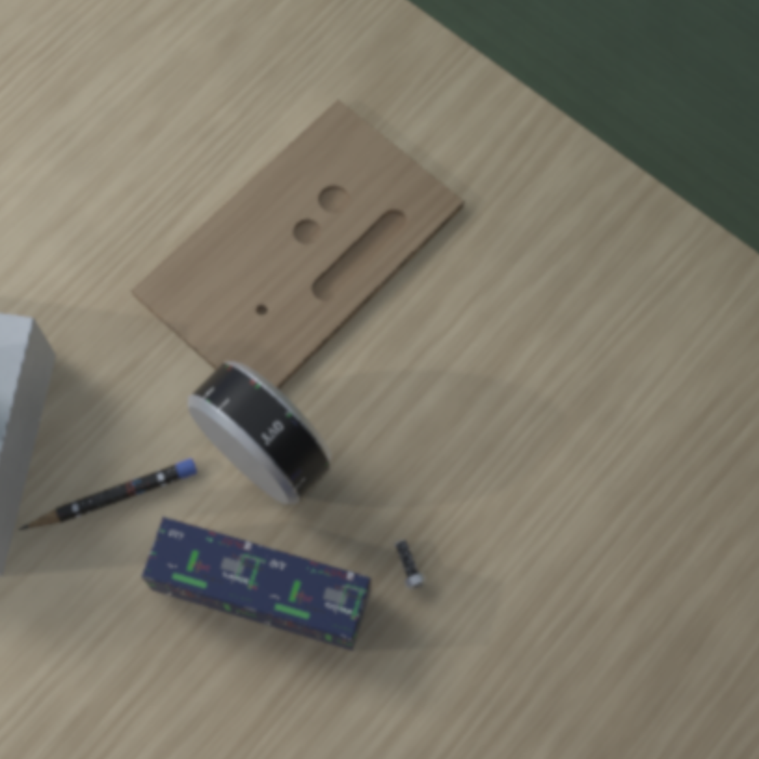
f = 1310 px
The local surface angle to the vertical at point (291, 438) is 55 deg.
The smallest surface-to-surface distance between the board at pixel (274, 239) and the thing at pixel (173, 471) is 0.049m.
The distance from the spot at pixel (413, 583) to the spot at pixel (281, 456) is 0.110m.
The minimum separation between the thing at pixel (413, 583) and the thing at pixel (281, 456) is 0.057m.
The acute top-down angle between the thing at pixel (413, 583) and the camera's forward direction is 23 deg.
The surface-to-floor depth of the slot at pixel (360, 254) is 0.007m.
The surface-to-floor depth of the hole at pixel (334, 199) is 0.006m.
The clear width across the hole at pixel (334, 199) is 0.020m.
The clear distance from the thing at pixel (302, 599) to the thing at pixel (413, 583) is 0.019m.
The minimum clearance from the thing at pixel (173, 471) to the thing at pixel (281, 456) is 0.015m.
